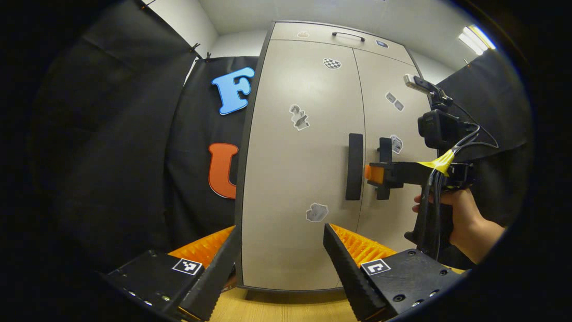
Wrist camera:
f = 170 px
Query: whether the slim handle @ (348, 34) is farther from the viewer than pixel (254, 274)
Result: yep
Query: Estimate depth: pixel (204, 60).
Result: 792 mm
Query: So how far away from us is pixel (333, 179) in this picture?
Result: 308 mm
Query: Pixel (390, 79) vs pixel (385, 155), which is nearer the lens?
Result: pixel (385, 155)
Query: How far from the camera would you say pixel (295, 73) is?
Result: 326 mm
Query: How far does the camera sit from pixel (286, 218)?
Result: 302 mm
